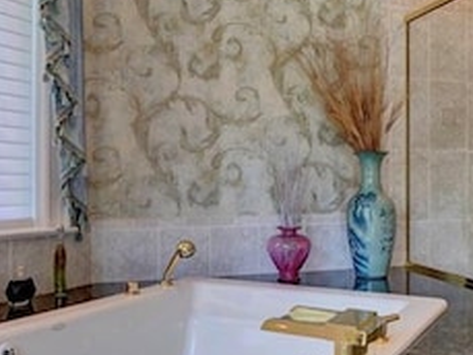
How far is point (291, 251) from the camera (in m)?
2.23
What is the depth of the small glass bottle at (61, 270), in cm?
193.3
